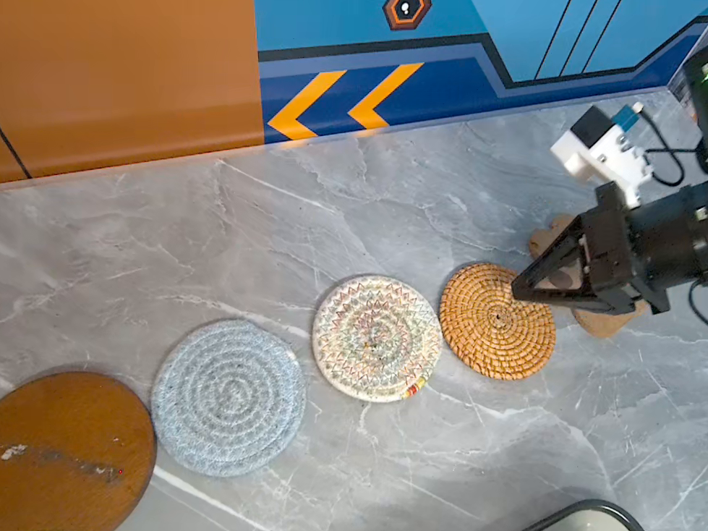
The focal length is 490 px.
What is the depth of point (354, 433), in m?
0.363
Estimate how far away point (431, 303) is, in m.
0.428
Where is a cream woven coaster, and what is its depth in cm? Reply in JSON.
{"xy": [376, 337], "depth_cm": 39.5}
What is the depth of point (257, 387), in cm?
35.6
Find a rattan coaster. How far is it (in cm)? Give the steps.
Position in the image: (495, 319)
Edges: (450, 278), (540, 370)
Size in the image = √((540 − 450)² + (370 − 278)²) = 129 px
Real size ≈ 10.8 cm
Distance from the camera = focal length × real size / size in the image = 490 × 10.8 / 129 = 41.0 cm
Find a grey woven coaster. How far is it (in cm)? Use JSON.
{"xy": [228, 398], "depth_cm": 34.8}
